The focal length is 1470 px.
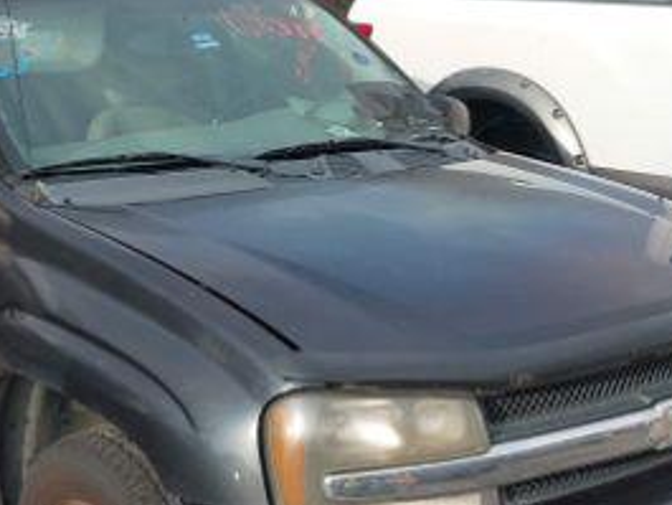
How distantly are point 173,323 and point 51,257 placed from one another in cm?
48

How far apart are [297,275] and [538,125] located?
10.9ft

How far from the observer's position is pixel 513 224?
3.47 meters

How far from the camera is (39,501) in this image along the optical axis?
3203 millimetres

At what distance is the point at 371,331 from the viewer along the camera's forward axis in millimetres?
2837

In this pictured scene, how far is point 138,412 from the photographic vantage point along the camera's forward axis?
2.89 m

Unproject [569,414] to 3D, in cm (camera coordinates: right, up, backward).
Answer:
(46, -32, -294)

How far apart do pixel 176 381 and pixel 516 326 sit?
0.68 metres

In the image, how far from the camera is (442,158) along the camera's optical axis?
4069 millimetres

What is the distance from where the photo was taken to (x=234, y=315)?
9.39 ft

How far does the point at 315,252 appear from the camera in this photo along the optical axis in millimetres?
3165

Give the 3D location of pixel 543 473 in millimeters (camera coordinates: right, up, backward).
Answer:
(404, -429, -2853)

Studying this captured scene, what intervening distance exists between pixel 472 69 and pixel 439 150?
2.46 m

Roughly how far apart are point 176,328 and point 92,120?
1033 mm

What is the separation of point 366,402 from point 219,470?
305mm

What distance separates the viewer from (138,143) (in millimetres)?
3747

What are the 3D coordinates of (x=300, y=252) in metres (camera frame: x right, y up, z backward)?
(-0.08, 0.00, -3.16)

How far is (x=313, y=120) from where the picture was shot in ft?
13.5
